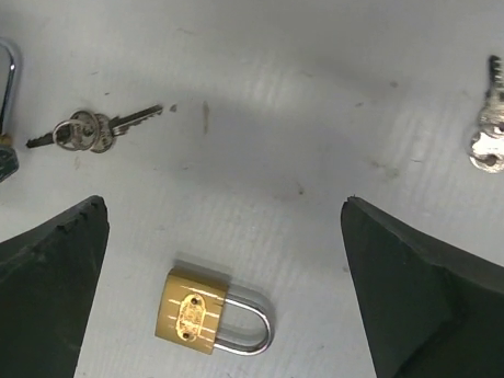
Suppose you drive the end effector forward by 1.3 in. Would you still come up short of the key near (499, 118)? yes
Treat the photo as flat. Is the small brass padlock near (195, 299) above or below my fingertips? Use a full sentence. In the photo, the small brass padlock near (195, 299) is below the fingertips.
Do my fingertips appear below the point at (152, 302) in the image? No.
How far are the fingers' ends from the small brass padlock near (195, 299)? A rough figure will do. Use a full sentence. The small brass padlock near (195, 299) is located 3 in from the end effector's fingertips.
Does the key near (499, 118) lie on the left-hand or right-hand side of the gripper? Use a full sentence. For alignment with the key near (499, 118), the direction of travel is right.
